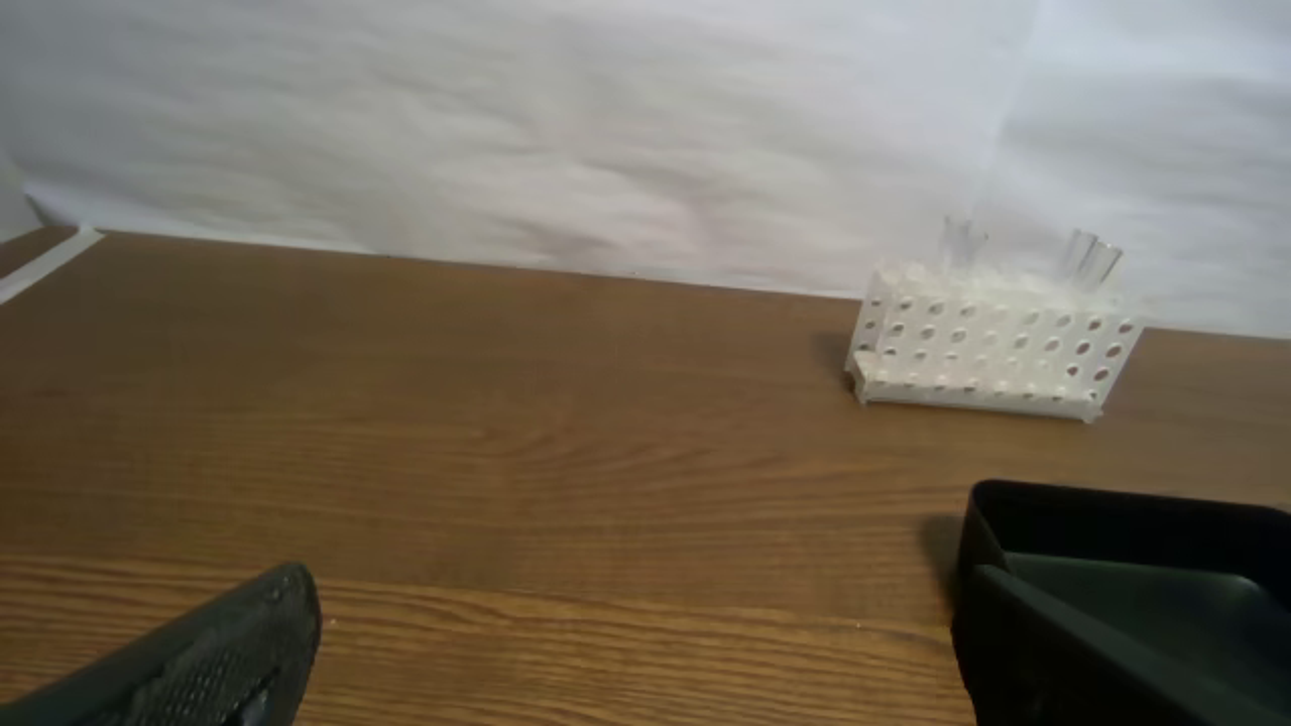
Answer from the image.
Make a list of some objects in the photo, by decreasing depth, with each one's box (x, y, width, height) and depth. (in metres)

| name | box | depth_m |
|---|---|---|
| white test tube rack | [845, 266, 297, 155] | 0.452 |
| black plastic bin | [952, 480, 339, 246] | 0.322 |

